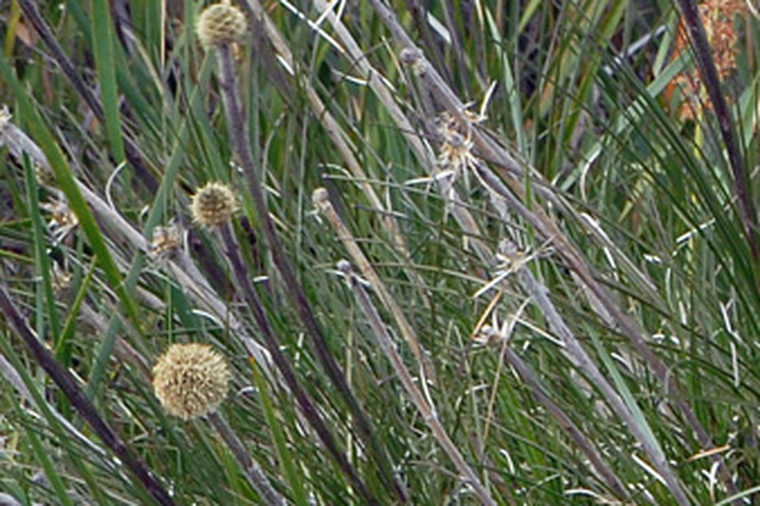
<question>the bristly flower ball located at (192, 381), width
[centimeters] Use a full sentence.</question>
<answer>The true width of the bristly flower ball located at (192, 381) is 2.8 cm.</answer>
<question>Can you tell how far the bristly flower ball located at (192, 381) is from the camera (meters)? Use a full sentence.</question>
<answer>In this image, the depth of the bristly flower ball located at (192, 381) is roughly 0.919 m.</answer>
